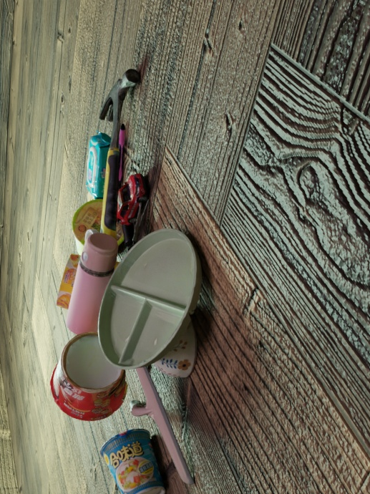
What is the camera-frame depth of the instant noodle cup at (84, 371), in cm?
112.3
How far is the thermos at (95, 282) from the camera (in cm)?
117.9
